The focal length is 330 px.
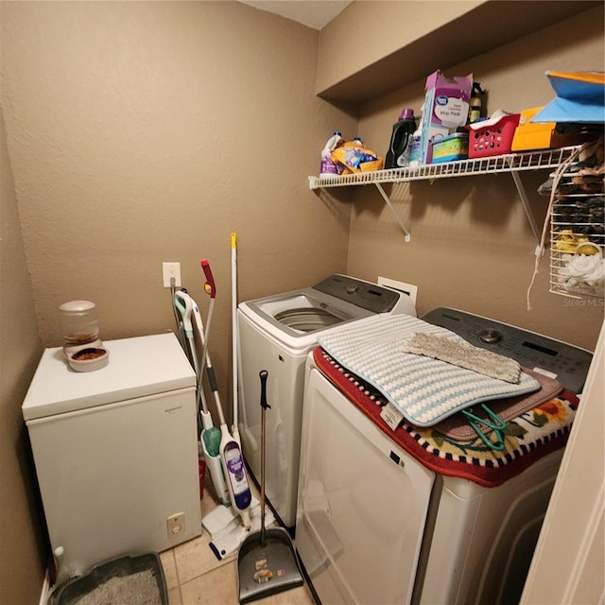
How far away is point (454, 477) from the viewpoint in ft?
2.11

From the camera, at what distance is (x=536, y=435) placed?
71 centimetres

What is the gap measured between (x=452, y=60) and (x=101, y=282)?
1761 millimetres

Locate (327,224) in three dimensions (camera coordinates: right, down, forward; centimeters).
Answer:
(15, -47, 197)

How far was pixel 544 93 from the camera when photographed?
1092 mm

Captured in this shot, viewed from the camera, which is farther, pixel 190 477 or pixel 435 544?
pixel 190 477

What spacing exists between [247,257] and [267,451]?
99 centimetres

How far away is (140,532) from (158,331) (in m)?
0.86

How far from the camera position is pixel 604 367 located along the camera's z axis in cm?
41

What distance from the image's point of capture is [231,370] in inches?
74.7

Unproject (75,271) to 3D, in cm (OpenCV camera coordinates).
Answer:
(-99, -13, 142)

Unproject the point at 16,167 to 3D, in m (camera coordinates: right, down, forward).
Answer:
(-1.10, -0.52, 1.25)

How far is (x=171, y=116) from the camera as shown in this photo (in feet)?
4.78

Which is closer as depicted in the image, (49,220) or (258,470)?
(49,220)

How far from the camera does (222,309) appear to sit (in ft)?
5.90

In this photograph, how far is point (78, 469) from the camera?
1157 mm

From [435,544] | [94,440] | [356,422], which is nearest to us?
[435,544]

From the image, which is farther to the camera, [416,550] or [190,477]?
[190,477]

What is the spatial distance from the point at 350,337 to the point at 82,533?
1252 millimetres

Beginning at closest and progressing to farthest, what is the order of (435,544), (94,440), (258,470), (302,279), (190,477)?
1. (435,544)
2. (94,440)
3. (190,477)
4. (258,470)
5. (302,279)

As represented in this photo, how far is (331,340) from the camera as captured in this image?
1.13 m

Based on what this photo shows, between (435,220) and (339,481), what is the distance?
1161 mm

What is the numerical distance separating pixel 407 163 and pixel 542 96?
0.46 m
